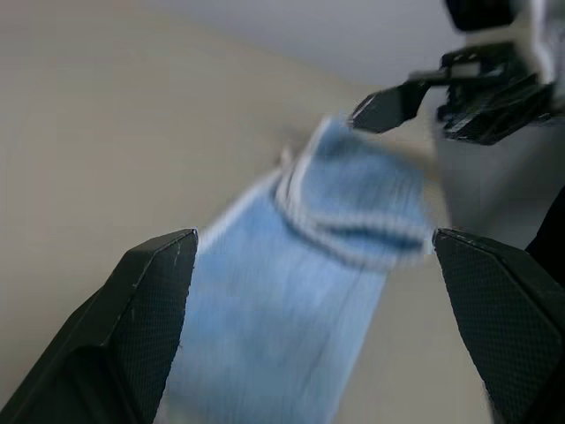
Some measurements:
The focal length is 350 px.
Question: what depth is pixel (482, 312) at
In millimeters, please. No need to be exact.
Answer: 78

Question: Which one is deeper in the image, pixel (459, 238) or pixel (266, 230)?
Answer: pixel (266, 230)

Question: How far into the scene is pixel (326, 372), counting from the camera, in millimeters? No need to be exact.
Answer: 160

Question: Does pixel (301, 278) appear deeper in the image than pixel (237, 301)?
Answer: yes

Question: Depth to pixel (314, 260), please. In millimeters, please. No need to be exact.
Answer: 214

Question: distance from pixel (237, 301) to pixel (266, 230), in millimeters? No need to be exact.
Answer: 59

